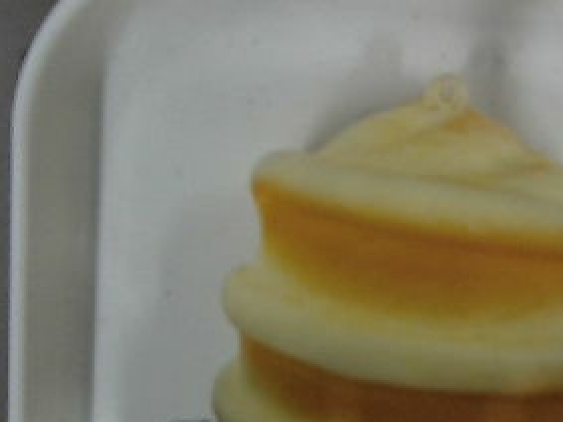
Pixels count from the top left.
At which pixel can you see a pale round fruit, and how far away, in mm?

I can't see the pale round fruit here.

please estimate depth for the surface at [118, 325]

164 mm.

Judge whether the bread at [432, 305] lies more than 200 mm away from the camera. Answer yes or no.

No.

